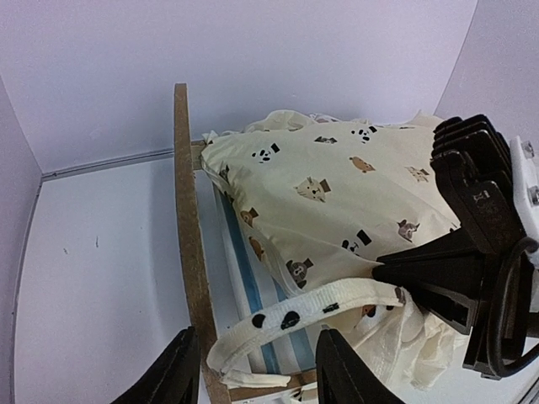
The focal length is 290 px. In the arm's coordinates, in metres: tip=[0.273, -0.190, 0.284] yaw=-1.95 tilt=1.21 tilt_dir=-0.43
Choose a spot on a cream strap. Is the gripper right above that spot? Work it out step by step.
Cream strap: pixel (343, 295)
Where the gripper would land: (259, 347)
Gap right in the picture ≈ 0.033 m
Gap up in the picture ≈ 0.020 m
Picture right, in the arm's axes = (cos(yaw), sin(yaw)) = (cos(-1.95), sin(-1.95)) = (-0.370, -0.929)
Picture up, in the arm's axes = (-sin(yaw), cos(yaw)) = (0.929, -0.370)
Move = gap right × picture right + gap up × picture up = 0.033 × (-0.370, -0.929) + 0.020 × (0.929, -0.370) = (0.006, -0.038) m
Target = tip + move = (0.273, -0.190) + (0.006, -0.038) = (0.279, -0.228) m
Length of the move = √(0.006² + (-0.038)²) = 0.038 m
Lined up (within 0.02 m)? 0.038 ≥ 0.02, so no
